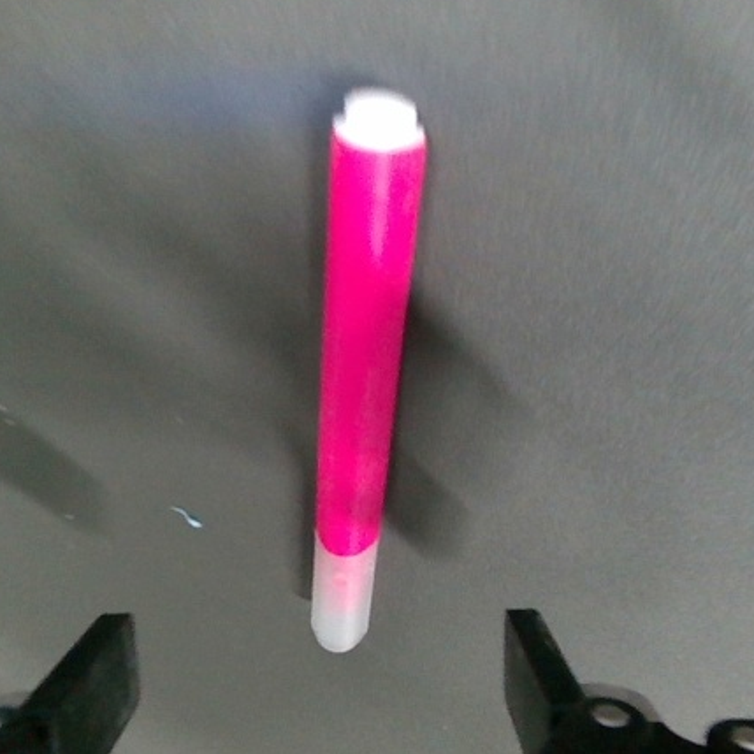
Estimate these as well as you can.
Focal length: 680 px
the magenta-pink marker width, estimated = 1.5 cm
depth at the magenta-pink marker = 12.8 cm
